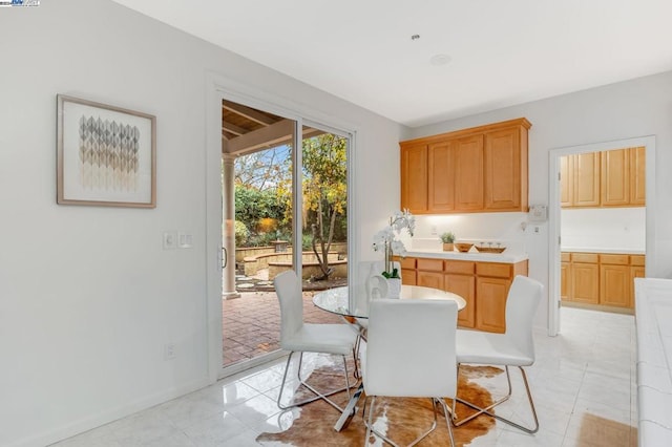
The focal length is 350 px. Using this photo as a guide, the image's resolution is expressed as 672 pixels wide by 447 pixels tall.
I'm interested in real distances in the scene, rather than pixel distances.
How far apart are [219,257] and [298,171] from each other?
1.17m

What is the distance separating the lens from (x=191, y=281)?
261cm

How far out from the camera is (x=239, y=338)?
10.4 feet

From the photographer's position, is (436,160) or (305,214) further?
(436,160)

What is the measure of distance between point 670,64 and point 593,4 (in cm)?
157

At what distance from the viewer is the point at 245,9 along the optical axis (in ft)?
7.62

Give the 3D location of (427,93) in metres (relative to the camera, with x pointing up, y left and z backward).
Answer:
(1.41, -1.00, -3.76)

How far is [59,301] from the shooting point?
2021mm

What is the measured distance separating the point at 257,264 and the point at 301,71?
183 cm

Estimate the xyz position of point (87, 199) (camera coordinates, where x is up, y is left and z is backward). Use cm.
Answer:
(14, 152, -212)

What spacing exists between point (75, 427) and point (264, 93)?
2.73 m

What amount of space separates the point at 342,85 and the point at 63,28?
225 cm

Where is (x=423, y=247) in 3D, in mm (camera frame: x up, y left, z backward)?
(-334, -1240, -4902)

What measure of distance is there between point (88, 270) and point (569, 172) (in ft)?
19.8

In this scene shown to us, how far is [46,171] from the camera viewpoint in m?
1.99

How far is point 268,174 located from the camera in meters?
3.27

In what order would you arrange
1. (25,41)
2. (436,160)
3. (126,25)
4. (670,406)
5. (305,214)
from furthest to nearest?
(436,160)
(305,214)
(126,25)
(25,41)
(670,406)

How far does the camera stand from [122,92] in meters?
2.27

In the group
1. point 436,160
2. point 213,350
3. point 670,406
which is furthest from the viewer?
point 436,160

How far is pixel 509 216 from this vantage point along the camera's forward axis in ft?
13.7

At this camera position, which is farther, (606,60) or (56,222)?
(606,60)

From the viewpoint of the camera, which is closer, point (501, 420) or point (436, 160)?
point (501, 420)

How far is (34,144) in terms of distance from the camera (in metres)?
1.94
